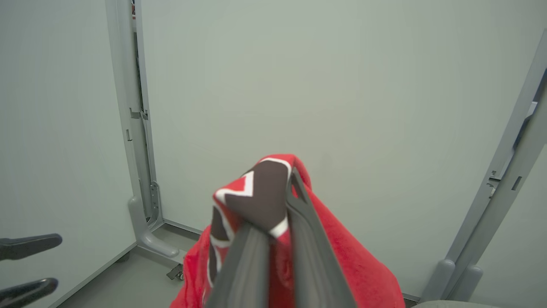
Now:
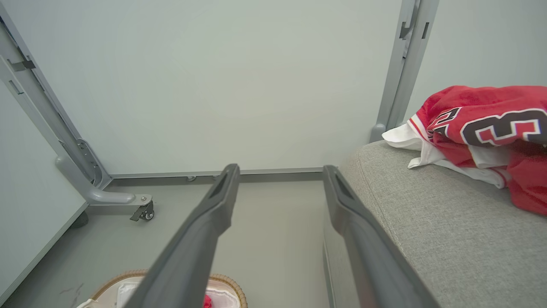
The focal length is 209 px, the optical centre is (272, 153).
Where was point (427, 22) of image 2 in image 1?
[520, 176]
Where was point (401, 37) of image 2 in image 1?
[489, 182]
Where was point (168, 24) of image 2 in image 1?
[265, 119]
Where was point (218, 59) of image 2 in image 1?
[298, 156]
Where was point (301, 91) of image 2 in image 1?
[369, 204]
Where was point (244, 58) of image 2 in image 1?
[322, 161]
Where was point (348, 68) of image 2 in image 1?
[424, 196]
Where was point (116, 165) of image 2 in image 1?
[172, 211]
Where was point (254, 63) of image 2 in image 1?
[329, 168]
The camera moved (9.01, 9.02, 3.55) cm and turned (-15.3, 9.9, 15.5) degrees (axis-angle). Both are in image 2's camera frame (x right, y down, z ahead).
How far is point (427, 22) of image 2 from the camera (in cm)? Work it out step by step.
Match in image 1: (520, 176)
Lens distortion: too large to triangulate
Estimated depth: about 47.7 cm
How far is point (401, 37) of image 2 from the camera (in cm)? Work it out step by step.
Match in image 1: (489, 182)
Lens distortion: too large to triangulate
Estimated depth: about 50.0 cm
